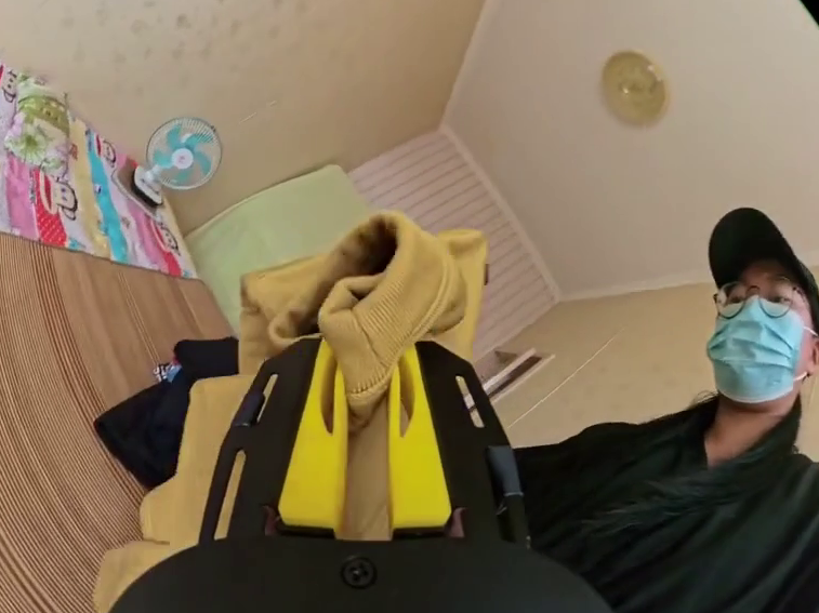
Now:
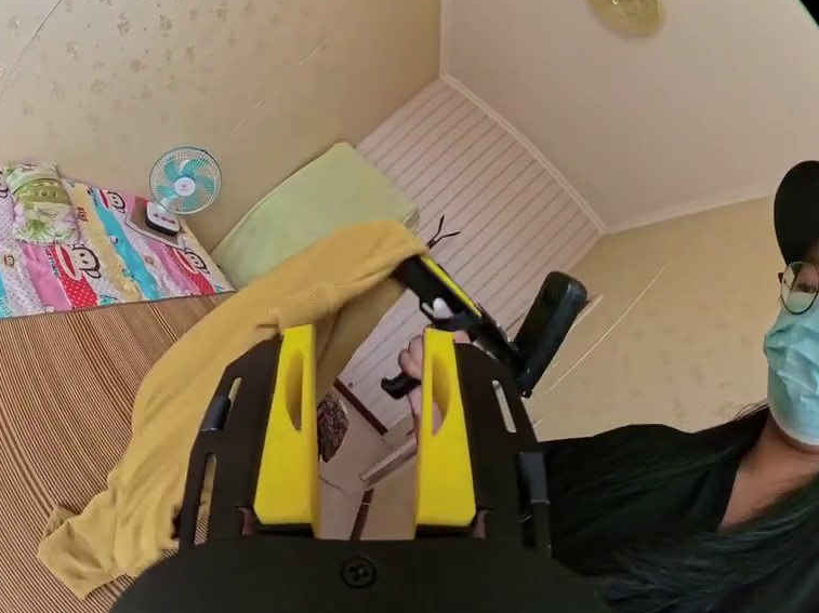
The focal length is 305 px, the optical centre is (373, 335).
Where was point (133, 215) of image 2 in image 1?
[121, 173]
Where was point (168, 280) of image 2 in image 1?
[139, 248]
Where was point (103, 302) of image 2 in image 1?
[71, 246]
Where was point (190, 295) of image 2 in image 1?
[158, 271]
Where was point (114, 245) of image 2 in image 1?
[95, 194]
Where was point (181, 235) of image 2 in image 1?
[161, 209]
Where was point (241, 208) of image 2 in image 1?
[223, 201]
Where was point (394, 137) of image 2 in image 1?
[383, 173]
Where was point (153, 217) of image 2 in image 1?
[139, 182]
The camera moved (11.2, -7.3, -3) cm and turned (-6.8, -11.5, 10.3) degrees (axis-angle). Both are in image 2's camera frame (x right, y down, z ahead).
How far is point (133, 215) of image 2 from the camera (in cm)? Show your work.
Same point in image 1: (121, 173)
Lens distortion: too large to triangulate
Estimated depth ≈ 113.1 cm
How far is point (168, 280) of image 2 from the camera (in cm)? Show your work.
Same point in image 1: (139, 248)
Lens distortion: too large to triangulate
Estimated depth ≈ 109.3 cm
